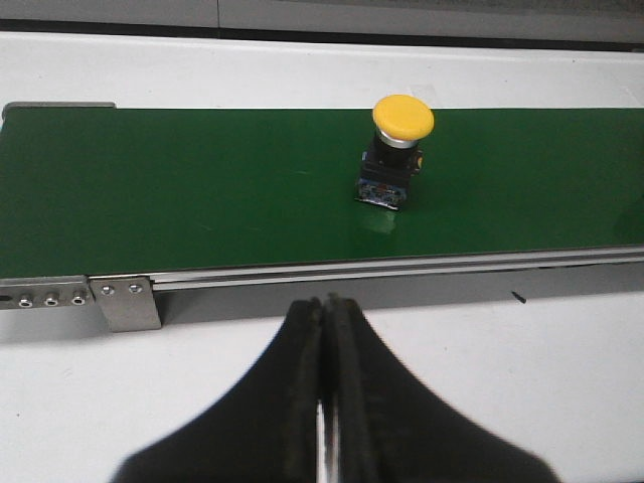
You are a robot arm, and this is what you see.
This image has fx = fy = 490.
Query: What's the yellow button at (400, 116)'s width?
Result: approximately 3.7 centimeters
